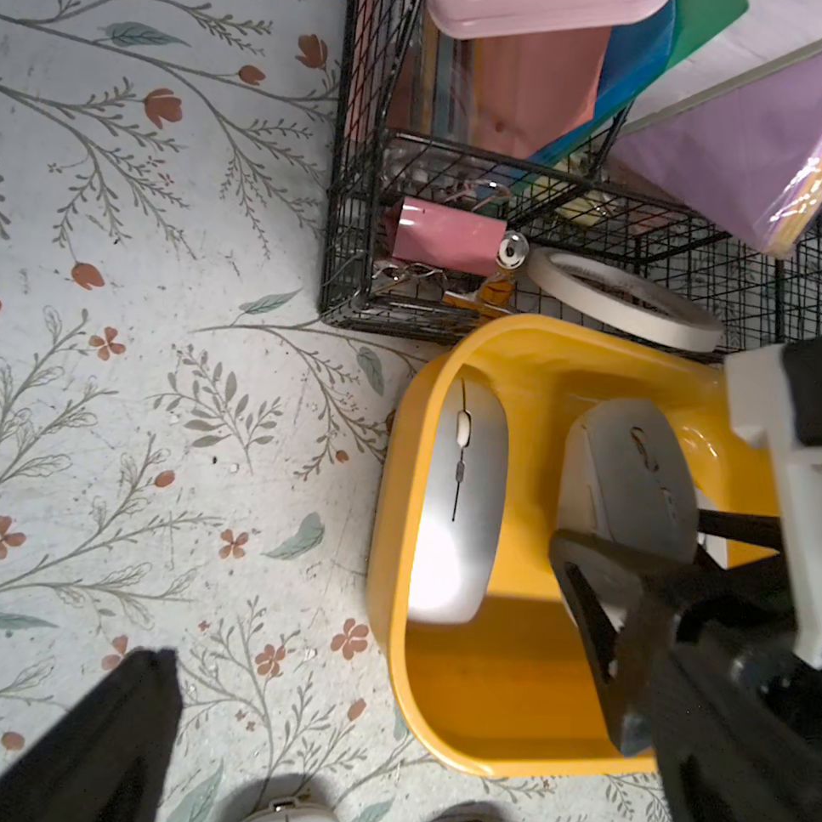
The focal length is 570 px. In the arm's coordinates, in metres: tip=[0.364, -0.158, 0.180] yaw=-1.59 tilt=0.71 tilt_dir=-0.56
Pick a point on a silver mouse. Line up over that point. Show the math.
Silver mouse: pixel (460, 525)
Where the gripper would land: (248, 523)
Offset right in the image ≈ 0.085 m
Offset up in the image ≈ -0.001 m
Image right, in the arm's axes = (cos(yaw), sin(yaw)) = (cos(-1.59), sin(-1.59)) = (-0.019, -1.000)
Image up, in the arm's axes = (-sin(yaw), cos(yaw)) = (1.000, -0.019)
Move = offset right × image right + offset up × image up = 0.085 × (-0.019, -1.000) + (-0.001) × (1.000, -0.019) = (-0.003, -0.085) m
Target = tip + move = (0.364, -0.158) + (-0.003, -0.085) = (0.361, -0.243) m
Length of the move = √((-0.003)² + (-0.085)²) = 0.085 m
Lined up before the move (within 0.02 m)? 0.085 ≥ 0.02, so no
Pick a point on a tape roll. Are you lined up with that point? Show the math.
Tape roll: pixel (647, 316)
Where the gripper would land: (248, 523)
Offset right in the image ≈ 0.139 m
Offset up in the image ≈ 0.080 m
Image right, in the arm's axes = (cos(yaw), sin(yaw)) = (cos(-1.59), sin(-1.59)) = (-0.019, -1.000)
Image up, in the arm's axes = (-sin(yaw), cos(yaw)) = (1.000, -0.019)
Move = offset right × image right + offset up × image up = 0.139 × (-0.019, -1.000) + 0.080 × (1.000, -0.019) = (0.077, -0.141) m
Target = tip + move = (0.364, -0.158) + (0.077, -0.141) = (0.441, -0.299) m
Length of the move = √(0.077² + (-0.141)²) = 0.161 m
Lined up (within 0.02 m)? 0.161 ≥ 0.02, so no
